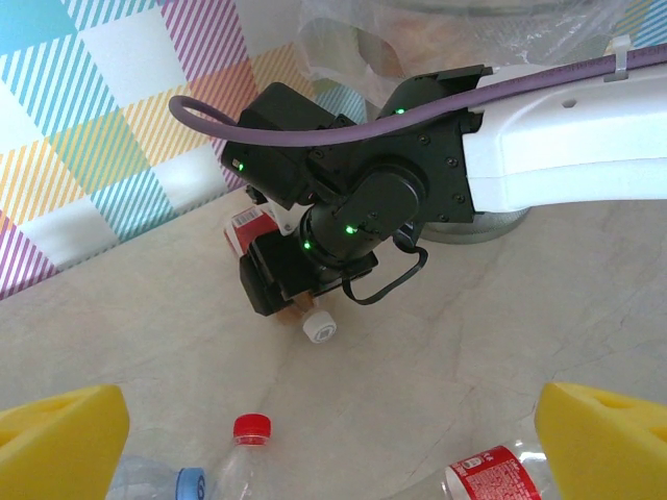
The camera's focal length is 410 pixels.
Input: I'm wondering how far the red cap at (250,430) is from the blue cap at (189,483).
(A) 12 cm (B) 24 cm (C) 6 cm
Output: C
Input: What width must the gripper clear to close on the red cap at (250,430)?
(A) 3 cm (B) 2 cm
Output: A
